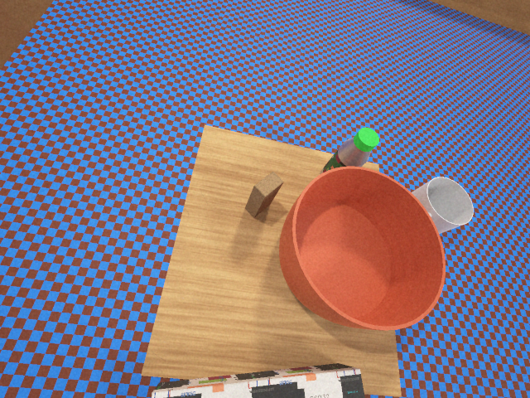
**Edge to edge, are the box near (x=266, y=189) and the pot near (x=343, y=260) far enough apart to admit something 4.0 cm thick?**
No.

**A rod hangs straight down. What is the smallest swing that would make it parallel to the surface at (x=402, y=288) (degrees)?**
9

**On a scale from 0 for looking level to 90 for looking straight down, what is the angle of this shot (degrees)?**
62

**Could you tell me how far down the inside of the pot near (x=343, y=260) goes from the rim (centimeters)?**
8.8

